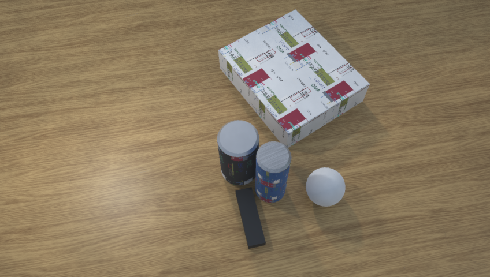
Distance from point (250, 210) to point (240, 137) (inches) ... 5.3
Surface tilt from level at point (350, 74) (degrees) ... 0
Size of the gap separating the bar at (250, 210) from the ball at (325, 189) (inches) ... 3.5
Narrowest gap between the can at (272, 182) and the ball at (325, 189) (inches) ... 1.3
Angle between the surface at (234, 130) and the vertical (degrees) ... 90
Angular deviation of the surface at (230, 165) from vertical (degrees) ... 0
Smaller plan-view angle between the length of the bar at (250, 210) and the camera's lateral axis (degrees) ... 77
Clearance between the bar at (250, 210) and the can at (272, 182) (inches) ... 0.2
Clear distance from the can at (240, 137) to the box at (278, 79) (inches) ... 2.4
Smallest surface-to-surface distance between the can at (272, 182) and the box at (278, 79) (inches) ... 2.3
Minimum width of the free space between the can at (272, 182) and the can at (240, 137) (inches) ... 0.3
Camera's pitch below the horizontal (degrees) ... 61
